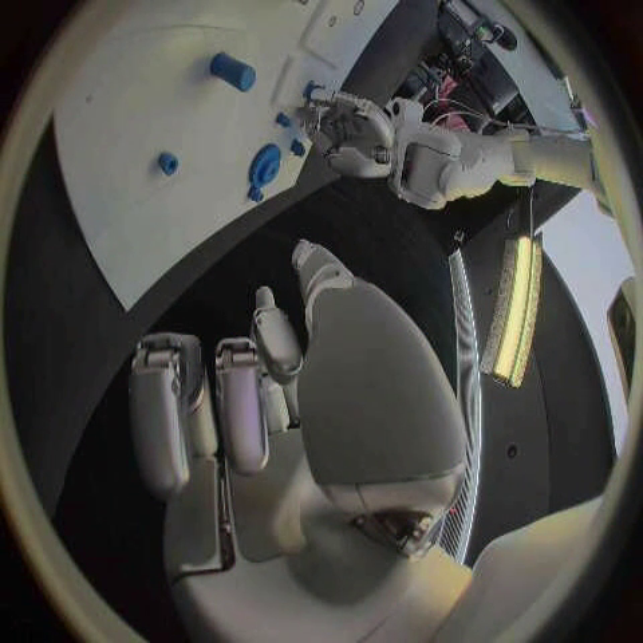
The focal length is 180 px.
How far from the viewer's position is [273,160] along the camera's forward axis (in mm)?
228

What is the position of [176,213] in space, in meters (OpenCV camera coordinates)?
(-0.154, -0.096, 0.150)

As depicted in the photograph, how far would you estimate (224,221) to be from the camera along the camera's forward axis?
0.25 m

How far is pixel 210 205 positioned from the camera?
19.7 centimetres

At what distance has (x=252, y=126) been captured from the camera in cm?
16.0

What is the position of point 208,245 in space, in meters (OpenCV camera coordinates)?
(-0.185, -0.105, 0.268)

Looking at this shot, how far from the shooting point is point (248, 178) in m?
0.23

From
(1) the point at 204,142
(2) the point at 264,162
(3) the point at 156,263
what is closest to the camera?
(1) the point at 204,142

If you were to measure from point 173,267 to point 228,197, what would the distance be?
11.6 centimetres

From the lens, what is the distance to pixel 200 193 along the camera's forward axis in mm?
166

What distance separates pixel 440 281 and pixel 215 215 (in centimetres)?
204.6

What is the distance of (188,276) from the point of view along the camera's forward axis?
0.857 ft

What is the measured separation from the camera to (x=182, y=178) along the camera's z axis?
128 millimetres

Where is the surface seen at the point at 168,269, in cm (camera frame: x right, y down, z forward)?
(-21.3, -6.0, 20.4)

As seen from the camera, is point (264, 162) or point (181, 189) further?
point (264, 162)

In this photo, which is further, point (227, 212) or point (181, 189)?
point (227, 212)

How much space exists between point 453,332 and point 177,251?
199.0cm

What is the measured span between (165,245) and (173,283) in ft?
0.29

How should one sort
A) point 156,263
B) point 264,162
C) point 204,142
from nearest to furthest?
point 204,142
point 156,263
point 264,162

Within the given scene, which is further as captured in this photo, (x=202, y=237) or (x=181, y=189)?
(x=202, y=237)

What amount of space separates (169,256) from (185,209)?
0.06m

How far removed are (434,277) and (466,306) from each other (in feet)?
1.48

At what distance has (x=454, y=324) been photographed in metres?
1.53
